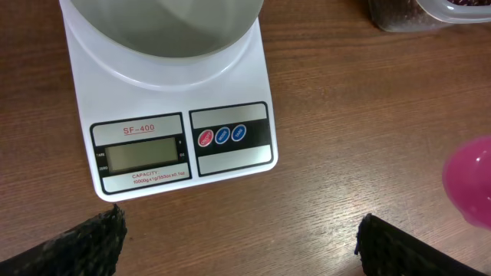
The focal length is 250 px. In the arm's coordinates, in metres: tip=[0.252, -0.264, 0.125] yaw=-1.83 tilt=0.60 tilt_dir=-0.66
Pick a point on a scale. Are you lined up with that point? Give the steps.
Scale: pixel (176, 112)
Spot straight below the gripper: (206, 188)
Error right in the image: about -0.028 m
Error up in the image: about 0.064 m
Image right, in the arm's axes = (cos(yaw), sin(yaw)) = (cos(-1.83), sin(-1.83)) = (-0.256, -0.967)
Image up, in the arm's axes = (-sin(yaw), cos(yaw)) = (0.967, -0.256)
Move = error right * image right + error up * image up = -0.028 * (-0.256, -0.967) + 0.064 * (0.967, -0.256) = (0.069, 0.011) m
Goal = tip + move = (0.252, -0.264) + (0.069, 0.011) = (0.321, -0.253) m
Length of the move = sqrt(0.069^2 + 0.011^2) = 0.070 m
Lined up (within 0.02 m)? 0.070 >= 0.02, so no
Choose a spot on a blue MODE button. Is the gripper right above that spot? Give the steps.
Blue MODE button: pixel (239, 130)
Spot straight below the gripper: (206, 188)
Error right in the image: about 0.025 m
Error up in the image: about 0.051 m
Image right, in the arm's axes = (cos(yaw), sin(yaw)) = (cos(-1.83), sin(-1.83)) = (-0.256, -0.967)
Image up, in the arm's axes = (-sin(yaw), cos(yaw)) = (0.967, -0.256)
Move = error right * image right + error up * image up = 0.025 * (-0.256, -0.967) + 0.051 * (0.967, -0.256) = (0.043, -0.037) m
Goal = tip + move = (0.252, -0.264) + (0.043, -0.037) = (0.295, -0.301) m
Length of the move = sqrt(0.043^2 + (-0.037)^2) = 0.057 m
Lined up (within 0.02 m)? 0.057 >= 0.02, so no
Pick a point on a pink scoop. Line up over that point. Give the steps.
Pink scoop: pixel (468, 167)
Spot straight below the gripper: (206, 188)
Error right in the image: about 0.107 m
Error up in the image: about 0.022 m
Image right, in the arm's axes = (cos(yaw), sin(yaw)) = (cos(-1.83), sin(-1.83)) = (-0.256, -0.967)
Image up, in the arm's axes = (-sin(yaw), cos(yaw)) = (0.967, -0.256)
Move = error right * image right + error up * image up = 0.107 * (-0.256, -0.967) + 0.022 * (0.967, -0.256) = (-0.006, -0.109) m
Goal = tip + move = (0.252, -0.264) + (-0.006, -0.109) = (0.246, -0.373) m
Length of the move = sqrt((-0.006)^2 + (-0.109)^2) = 0.109 m
Lined up already (within 0.02 m)? 0.109 >= 0.02, so no
